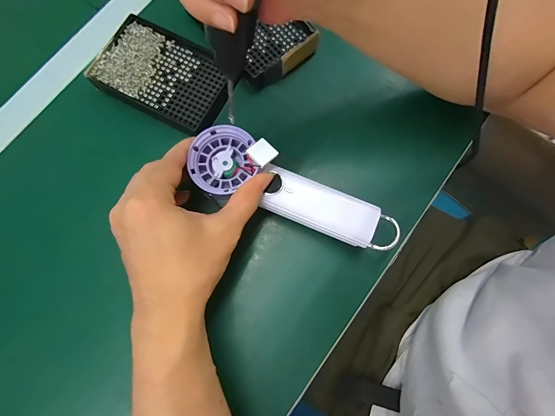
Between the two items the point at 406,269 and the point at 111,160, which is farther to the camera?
the point at 111,160

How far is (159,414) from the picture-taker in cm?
20.0

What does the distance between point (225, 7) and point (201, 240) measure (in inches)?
5.63

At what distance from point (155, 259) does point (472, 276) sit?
1.294 ft

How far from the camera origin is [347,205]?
27.3 centimetres

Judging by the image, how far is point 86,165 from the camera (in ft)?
1.700

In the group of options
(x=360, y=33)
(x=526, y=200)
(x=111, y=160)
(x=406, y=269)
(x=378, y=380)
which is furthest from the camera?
(x=526, y=200)

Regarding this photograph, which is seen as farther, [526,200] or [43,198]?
[526,200]

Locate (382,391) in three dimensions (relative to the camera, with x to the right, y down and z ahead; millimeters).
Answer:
(133, 231, 389)

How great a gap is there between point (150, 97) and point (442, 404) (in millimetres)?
430

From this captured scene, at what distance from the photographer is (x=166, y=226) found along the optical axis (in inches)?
8.23

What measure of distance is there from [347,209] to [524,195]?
2.916 ft

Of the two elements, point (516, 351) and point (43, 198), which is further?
point (43, 198)

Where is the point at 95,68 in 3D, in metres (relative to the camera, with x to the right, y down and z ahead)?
(-0.193, -0.148, 0.326)

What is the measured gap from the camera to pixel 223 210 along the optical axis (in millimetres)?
238

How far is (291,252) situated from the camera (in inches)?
12.25

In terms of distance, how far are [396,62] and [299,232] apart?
0.570 feet

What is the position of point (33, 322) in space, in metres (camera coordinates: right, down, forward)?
(-0.287, 0.135, 0.363)

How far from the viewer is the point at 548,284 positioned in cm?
28.3

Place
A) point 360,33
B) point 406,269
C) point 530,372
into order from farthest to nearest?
point 406,269, point 530,372, point 360,33

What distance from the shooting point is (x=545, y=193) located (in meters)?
0.832

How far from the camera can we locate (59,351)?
355 millimetres

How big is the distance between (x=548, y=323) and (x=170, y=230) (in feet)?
1.059
